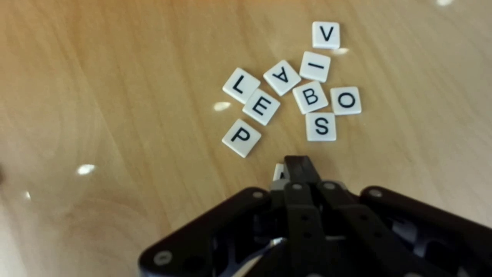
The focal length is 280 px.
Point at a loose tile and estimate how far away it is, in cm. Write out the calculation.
Location: (290, 82)
Edge pixels: (273, 66), (291, 88)
Apparent span = √((291 − 273)² + (88 − 66)²) = 28 px
Physical span ≈ 1.9 cm
Distance = focal length × physical span ÷ apparent span = 280 × 1.9 ÷ 28 = 19.0 cm
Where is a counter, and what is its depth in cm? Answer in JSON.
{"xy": [115, 95], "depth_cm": 18.4}
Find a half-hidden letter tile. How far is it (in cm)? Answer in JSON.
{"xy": [278, 172], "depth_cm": 17.9}
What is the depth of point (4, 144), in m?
0.17
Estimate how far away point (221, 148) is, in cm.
18.1
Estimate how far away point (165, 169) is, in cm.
17.7
